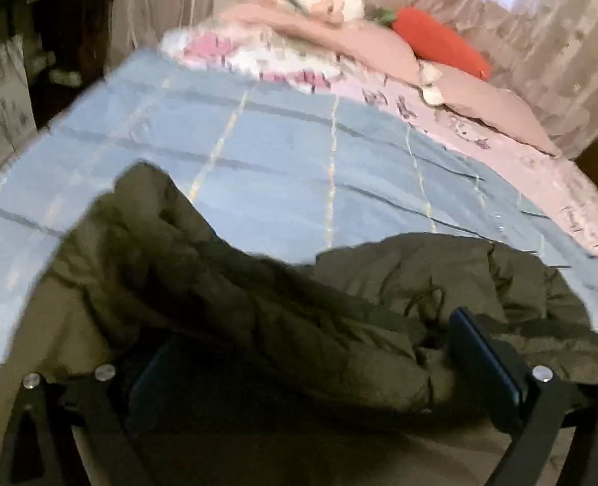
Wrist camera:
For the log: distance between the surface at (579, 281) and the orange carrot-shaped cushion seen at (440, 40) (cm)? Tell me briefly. About 97.6 cm apart.
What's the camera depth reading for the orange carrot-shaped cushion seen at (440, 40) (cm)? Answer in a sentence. It's about 87.5 cm away.
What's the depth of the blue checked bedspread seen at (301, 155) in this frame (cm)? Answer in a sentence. I'd estimate 41.2 cm.
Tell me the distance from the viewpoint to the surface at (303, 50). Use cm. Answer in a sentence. It's 72.5 cm away.
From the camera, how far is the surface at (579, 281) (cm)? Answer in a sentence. The depth is 43.4 cm.
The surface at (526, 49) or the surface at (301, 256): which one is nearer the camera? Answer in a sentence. The surface at (301, 256) is closest.
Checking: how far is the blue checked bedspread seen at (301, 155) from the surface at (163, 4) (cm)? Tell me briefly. Approximately 115.0 cm.
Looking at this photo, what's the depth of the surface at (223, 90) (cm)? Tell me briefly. Somewhere near 47.5 cm.
